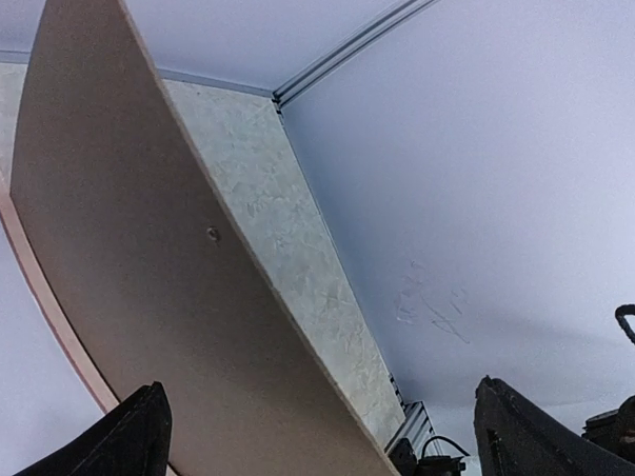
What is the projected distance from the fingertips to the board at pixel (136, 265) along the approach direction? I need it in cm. 6.6 cm.
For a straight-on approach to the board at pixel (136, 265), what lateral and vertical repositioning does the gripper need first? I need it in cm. Left 8.0 cm; up 0.4 cm.
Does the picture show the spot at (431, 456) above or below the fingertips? Below.
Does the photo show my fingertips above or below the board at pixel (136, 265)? Below.
